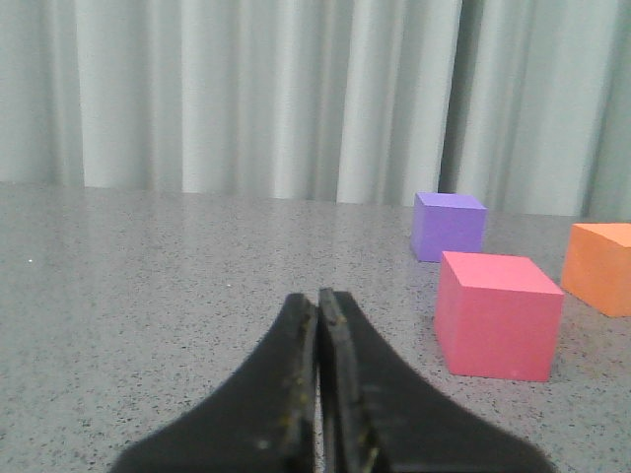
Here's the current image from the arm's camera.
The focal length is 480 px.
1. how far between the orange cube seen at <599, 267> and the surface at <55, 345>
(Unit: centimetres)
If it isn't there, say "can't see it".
41.3 cm
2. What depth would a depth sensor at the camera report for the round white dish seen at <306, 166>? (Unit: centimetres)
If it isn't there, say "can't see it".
can't see it
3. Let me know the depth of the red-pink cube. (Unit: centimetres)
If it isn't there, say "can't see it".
29.1 cm
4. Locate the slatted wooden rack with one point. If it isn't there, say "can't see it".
can't see it
